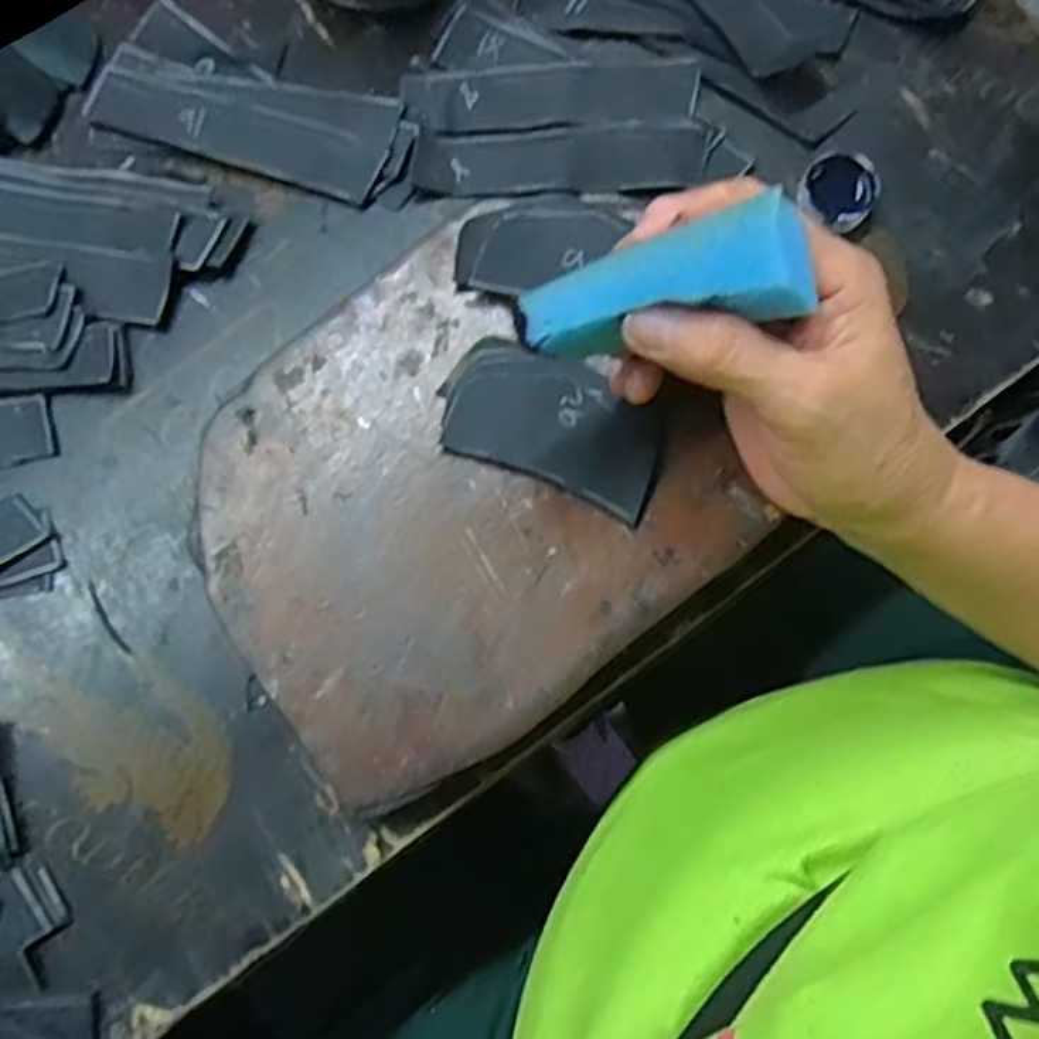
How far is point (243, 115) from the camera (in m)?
0.370
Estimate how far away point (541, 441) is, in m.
0.320
